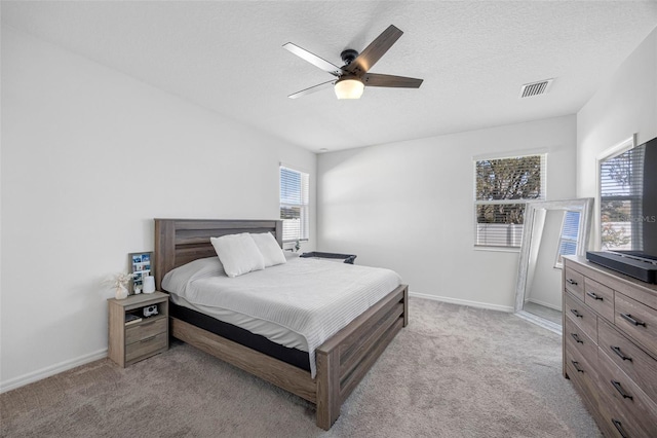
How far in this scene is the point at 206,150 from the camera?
10.9 feet

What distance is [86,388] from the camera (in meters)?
2.00

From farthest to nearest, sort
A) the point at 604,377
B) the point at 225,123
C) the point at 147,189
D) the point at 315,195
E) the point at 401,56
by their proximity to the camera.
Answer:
1. the point at 315,195
2. the point at 225,123
3. the point at 147,189
4. the point at 401,56
5. the point at 604,377

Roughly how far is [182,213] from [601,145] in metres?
4.54

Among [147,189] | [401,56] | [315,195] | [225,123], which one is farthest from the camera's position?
[315,195]

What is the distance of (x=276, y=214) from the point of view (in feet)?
14.5

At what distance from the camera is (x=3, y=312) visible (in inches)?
76.7

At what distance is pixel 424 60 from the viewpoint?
2.25 meters

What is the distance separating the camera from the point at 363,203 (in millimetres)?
4910

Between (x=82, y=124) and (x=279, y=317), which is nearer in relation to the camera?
(x=279, y=317)

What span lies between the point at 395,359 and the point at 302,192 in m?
3.47

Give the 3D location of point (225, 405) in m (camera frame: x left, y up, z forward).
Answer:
(0.72, -1.30, 1.83)

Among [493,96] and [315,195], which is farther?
[315,195]

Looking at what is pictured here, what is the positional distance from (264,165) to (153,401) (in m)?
3.15

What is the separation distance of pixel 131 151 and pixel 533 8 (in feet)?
11.5

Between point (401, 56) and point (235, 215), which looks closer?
point (401, 56)

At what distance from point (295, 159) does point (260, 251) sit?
7.09 ft

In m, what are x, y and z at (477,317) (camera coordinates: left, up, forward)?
(-2.00, -1.31, 3.52)

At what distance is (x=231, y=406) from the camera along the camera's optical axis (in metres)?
1.83

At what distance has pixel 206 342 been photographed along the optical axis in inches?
91.3

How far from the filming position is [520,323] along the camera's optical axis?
3.30 metres

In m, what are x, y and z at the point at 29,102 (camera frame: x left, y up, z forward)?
(2.35, 0.91, 2.06)

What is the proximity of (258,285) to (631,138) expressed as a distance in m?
3.33
